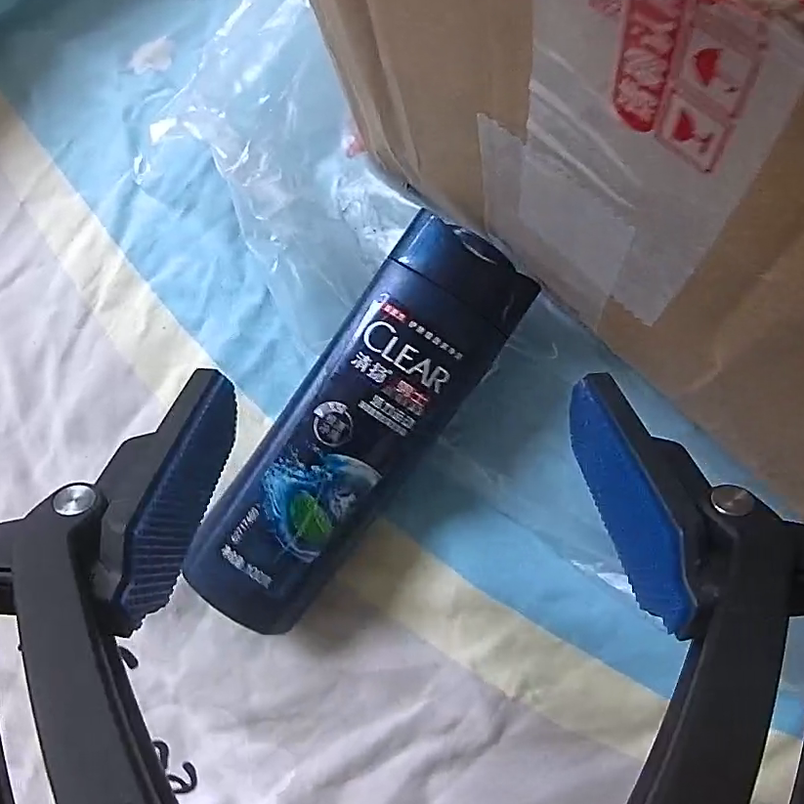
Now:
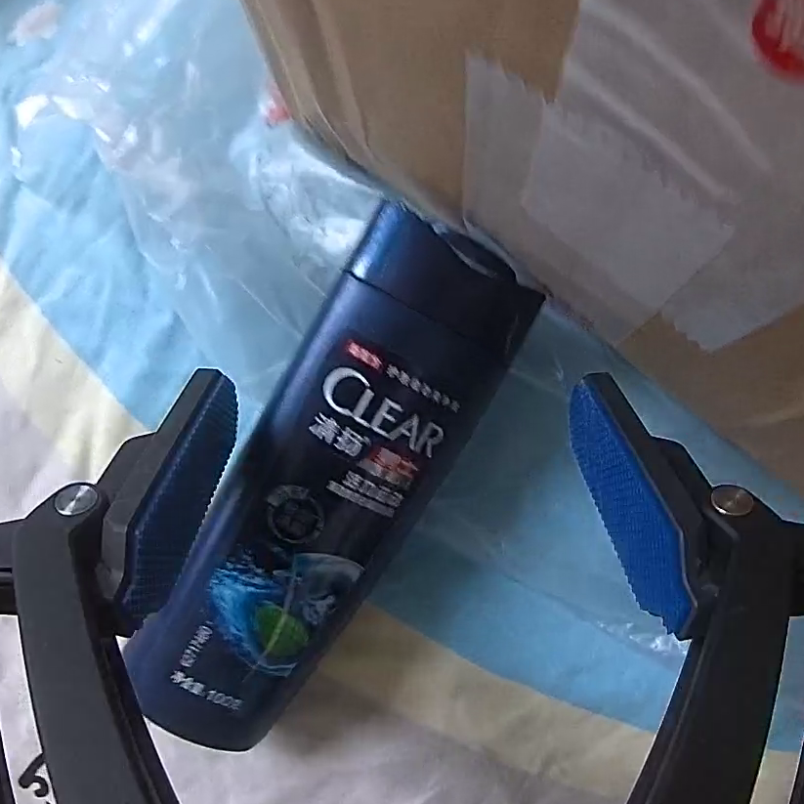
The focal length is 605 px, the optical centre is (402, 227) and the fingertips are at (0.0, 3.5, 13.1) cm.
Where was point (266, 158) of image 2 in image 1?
[345, 181]
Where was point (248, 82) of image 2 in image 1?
[334, 120]
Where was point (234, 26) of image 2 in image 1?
[324, 76]
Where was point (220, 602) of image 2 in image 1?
[269, 489]
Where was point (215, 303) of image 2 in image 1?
[299, 285]
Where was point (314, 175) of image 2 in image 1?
[381, 196]
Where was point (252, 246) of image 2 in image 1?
[329, 245]
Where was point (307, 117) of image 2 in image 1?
[377, 150]
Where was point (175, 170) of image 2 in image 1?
[276, 184]
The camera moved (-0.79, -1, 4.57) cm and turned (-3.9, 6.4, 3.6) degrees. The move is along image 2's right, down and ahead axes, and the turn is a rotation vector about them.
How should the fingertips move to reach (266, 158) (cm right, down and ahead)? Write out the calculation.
Same point in image 1: (345, 181)
Lens distortion: small
Without the rotation = (345, 181) rotated by (3.9, -6.4, -3.6) degrees = (271, 144)
Disparity in y = 144 - 158 = -14 px
Pixels from centre = 144 - 227 = -83 px
Depth = (focal length * move down - pixels from centre * move ahead) / disparity = (605 * (-1) - (-83) * 4.57) / (-14) = (-605 - (-379.31)) / (-14) = -225.69 / (-14) = 16.1 cm
Right of the camera = (x - centre x) * depth / focal length = (266 - 402) * 16.1 / 605 = -3.6 cm
Down from the camera = (y - centre y) * depth / focal length = (158 - 227) * 16.1 / 605 = -1.8 cm
Offset = (right, down, depth) - fingertips = (-3.6, -1.8, 16.1) - (0.0, 3.5, 13.1) = (-3.6, -5.3, 3.0) cm
Between the fingers? no
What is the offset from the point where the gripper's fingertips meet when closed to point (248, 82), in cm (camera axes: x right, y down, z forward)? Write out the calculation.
Same point in image 1: (334, 120)
Lens distortion: small
Without the rotation = (334, 120) rotated by (3.9, -6.4, -3.6) degrees = (255, 81)
Disparity in x = 255 - 248 = 7 px, too small to triangulate
Depth by eye ≈ 16.8 cm
Right of the camera ≈ -4.5 cm
Down from the camera ≈ -4.2 cm
Offset = (right, down, depth) - fingertips = (-4.5, -4.2, 16.8) - (0.0, 3.5, 13.1) = (-4.5, -7.7, 3.7) cm
Between the fingers? no
